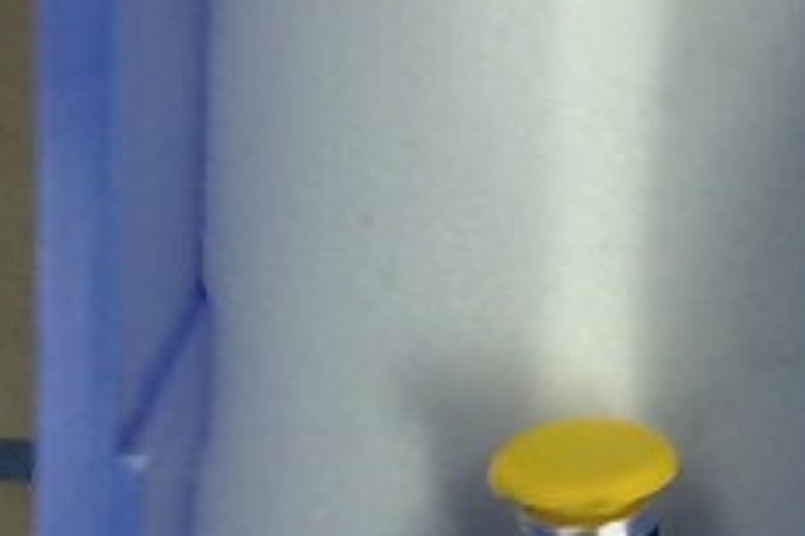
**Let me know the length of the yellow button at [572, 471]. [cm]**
3.9 centimetres.

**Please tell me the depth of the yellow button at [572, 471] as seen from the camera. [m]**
0.338 metres.

